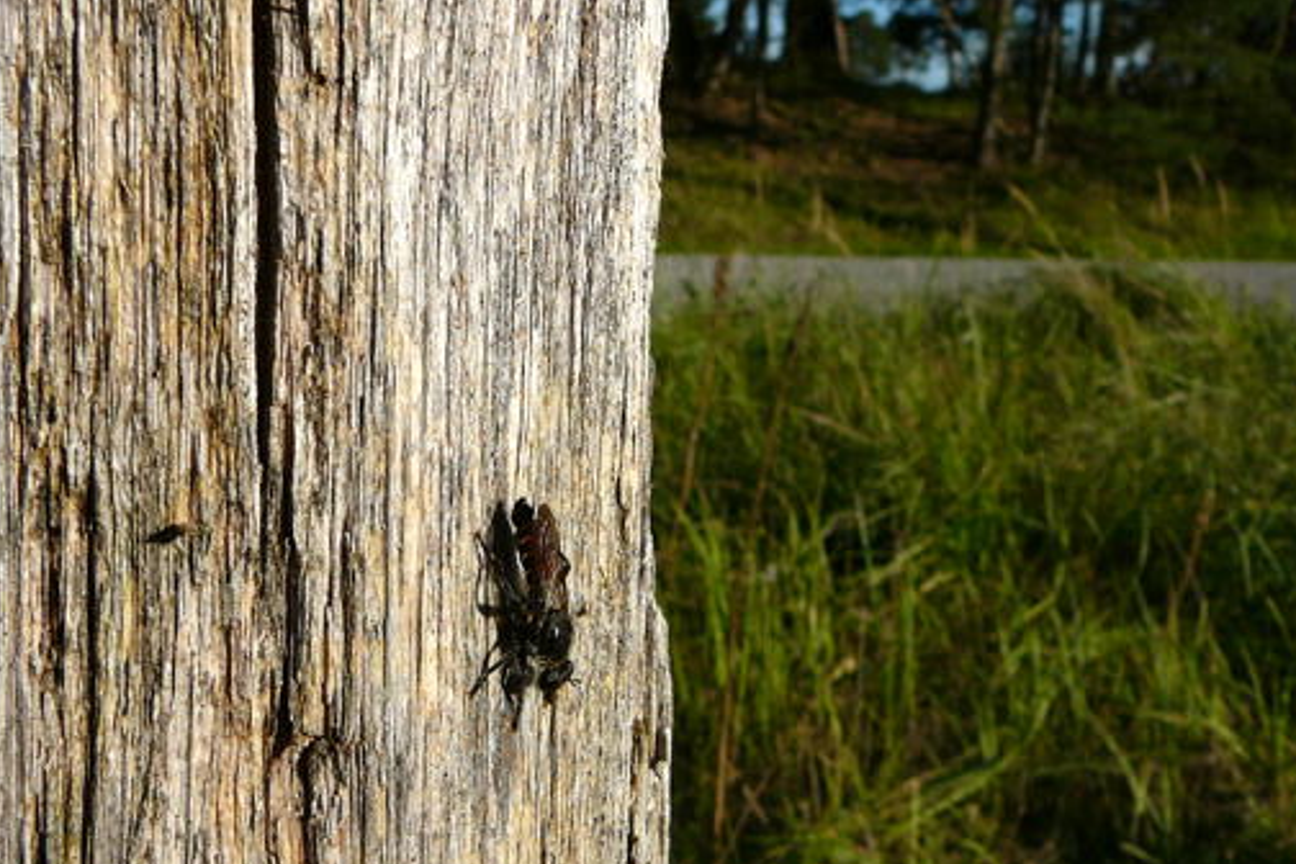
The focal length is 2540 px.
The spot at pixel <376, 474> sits 24 cm from the camera.
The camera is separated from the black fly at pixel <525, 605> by 24 cm.
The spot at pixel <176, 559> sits 23 cm from the camera.
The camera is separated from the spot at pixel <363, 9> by 23 cm.
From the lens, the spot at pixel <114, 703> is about 23 cm away.
